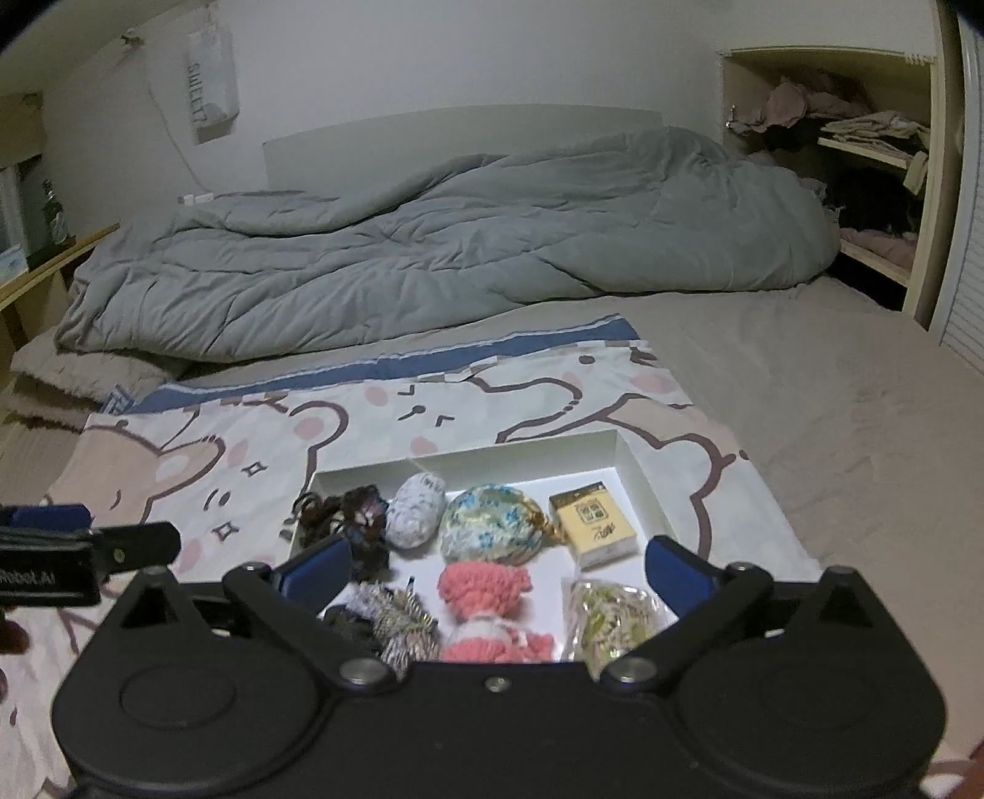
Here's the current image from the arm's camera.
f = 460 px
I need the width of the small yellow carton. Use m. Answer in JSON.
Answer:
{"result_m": 0.056}
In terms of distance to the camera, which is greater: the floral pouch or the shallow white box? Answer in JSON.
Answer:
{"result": "shallow white box"}
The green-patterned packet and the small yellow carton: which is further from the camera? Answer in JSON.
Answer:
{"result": "small yellow carton"}
